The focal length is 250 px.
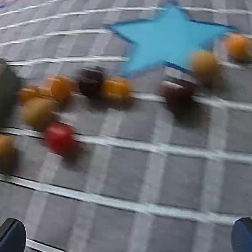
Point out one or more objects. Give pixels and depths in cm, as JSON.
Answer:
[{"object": "desk", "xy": [173, 190], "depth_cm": 15.2}]

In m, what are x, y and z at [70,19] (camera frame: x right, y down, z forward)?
(-0.069, -0.135, 0.282)

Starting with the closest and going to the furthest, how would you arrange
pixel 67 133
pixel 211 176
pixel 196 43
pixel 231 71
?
1. pixel 211 176
2. pixel 67 133
3. pixel 231 71
4. pixel 196 43

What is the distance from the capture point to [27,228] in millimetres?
157

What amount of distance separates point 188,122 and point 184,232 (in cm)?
7.8

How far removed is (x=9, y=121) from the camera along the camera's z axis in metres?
0.21

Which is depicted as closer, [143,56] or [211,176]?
[211,176]

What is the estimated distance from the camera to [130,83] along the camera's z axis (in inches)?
8.05

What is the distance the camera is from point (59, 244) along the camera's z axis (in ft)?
0.48

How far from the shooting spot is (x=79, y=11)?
0.29 meters

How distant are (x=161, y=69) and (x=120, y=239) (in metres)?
0.14

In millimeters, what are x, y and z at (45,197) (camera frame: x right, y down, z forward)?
(-59, 51, 167)

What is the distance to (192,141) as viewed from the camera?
16.6cm

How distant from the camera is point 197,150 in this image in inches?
6.37

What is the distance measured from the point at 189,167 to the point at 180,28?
0.15m

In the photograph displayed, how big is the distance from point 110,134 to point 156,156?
1.55 inches

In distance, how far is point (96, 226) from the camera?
0.15 metres
